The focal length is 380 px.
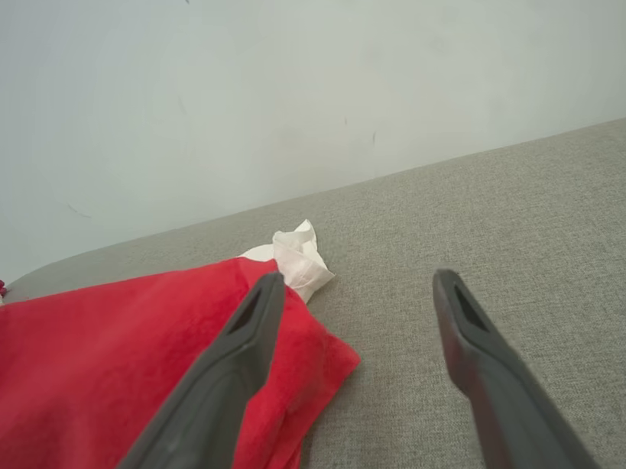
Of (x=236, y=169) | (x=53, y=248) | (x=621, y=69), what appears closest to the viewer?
(x=621, y=69)

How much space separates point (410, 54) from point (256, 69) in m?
0.21

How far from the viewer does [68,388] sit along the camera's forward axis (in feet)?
0.54

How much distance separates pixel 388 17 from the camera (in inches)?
18.03

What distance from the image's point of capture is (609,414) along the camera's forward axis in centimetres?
13.1

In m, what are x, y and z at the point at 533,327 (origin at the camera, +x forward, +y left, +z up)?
(0.173, -0.110, -0.047)

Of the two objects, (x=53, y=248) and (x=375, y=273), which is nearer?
(x=375, y=273)

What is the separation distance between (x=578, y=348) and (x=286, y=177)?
0.50 metres

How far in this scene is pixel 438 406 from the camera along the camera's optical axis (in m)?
0.16

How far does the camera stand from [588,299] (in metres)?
0.17

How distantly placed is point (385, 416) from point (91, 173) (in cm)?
67.9

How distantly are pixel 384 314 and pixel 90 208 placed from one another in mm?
673

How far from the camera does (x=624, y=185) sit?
0.23 m

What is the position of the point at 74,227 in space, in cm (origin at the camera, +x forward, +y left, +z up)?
(75.7, 43.7, 1.3)

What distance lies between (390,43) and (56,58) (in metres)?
0.48

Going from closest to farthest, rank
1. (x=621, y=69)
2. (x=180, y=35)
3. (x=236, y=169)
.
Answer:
(x=621, y=69) → (x=180, y=35) → (x=236, y=169)

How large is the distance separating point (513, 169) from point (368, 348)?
0.713 ft

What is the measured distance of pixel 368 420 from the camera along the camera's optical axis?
0.566 feet

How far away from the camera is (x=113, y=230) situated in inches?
29.12

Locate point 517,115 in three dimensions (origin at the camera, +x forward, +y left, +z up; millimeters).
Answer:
(476, -277, 163)

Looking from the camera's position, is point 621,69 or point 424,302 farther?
point 621,69

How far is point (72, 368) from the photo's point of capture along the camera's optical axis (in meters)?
0.17

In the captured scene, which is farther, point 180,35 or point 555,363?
point 180,35
